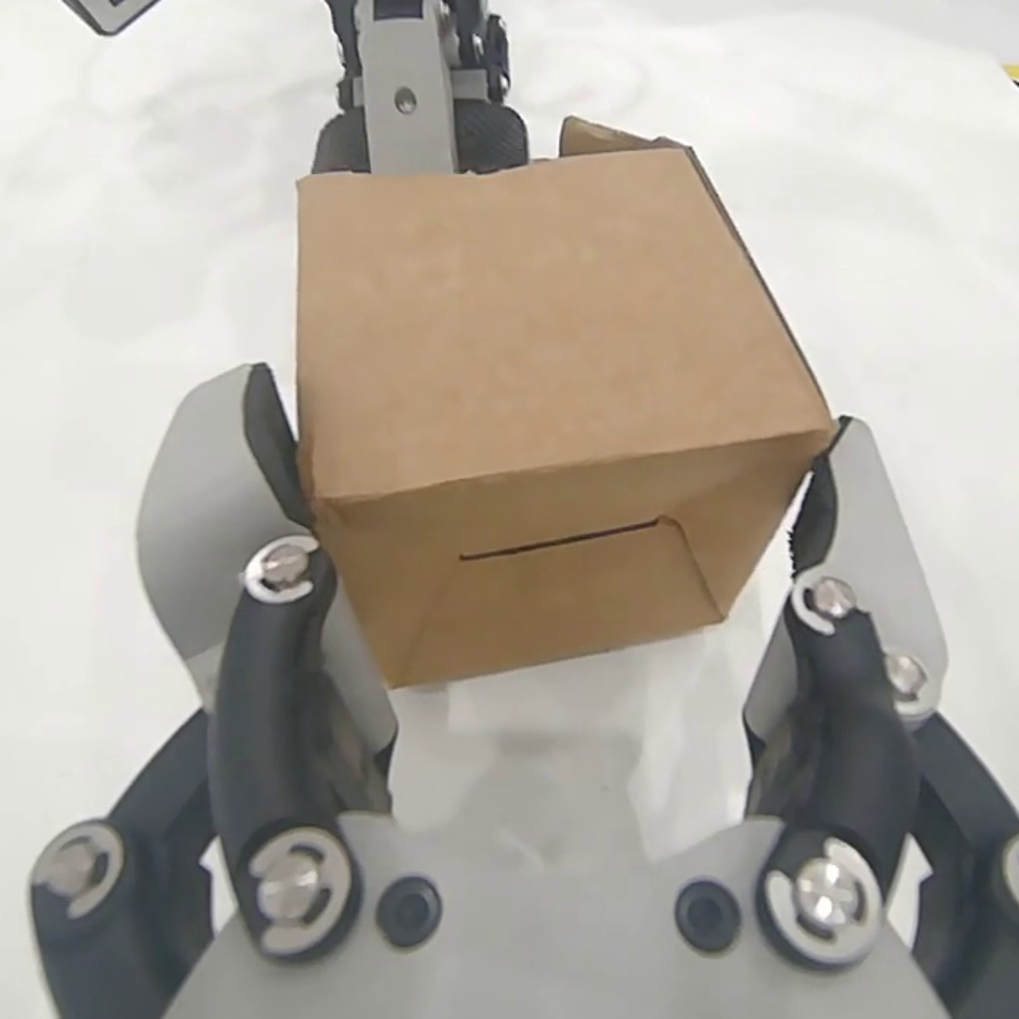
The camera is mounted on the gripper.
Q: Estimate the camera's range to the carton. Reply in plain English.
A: About 11.4 cm from the camera.
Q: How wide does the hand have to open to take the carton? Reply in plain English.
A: Probably around 7.9 cm.
